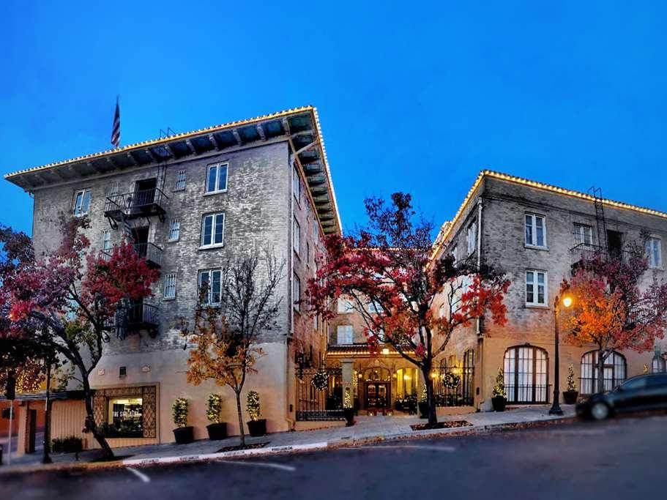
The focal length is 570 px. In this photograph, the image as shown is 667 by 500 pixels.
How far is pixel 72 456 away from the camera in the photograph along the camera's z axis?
28817mm

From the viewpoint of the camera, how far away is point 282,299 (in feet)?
104

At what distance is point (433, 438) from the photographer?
1497cm

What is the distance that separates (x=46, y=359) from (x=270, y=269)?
12.1 m

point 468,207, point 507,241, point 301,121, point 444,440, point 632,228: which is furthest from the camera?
point 301,121

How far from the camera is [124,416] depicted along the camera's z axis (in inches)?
1266

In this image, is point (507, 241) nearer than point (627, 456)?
No

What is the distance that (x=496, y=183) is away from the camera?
23.6 m

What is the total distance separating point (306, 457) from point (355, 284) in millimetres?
11498

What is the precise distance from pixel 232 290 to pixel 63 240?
29.3 ft

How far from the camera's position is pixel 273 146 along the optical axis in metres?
34.3

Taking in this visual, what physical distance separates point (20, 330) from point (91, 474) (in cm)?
811

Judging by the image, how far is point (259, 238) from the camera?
3304 centimetres

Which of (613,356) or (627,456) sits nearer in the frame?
(627,456)

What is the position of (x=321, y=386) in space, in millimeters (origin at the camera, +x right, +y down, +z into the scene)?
(-628, 7327, 30680)

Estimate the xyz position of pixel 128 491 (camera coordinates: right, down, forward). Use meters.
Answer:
(-5.20, 6.13, 14.52)

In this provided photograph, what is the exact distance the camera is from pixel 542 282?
53.4 feet

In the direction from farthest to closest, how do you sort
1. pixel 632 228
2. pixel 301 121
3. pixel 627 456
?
pixel 301 121 → pixel 632 228 → pixel 627 456

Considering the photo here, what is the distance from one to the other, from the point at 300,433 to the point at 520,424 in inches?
771

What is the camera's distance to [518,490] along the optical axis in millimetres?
8030

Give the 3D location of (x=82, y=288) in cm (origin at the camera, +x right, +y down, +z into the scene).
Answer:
(-1291, 199, 2944)

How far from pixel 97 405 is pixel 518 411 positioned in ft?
80.0

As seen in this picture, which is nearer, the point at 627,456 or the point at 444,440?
the point at 627,456
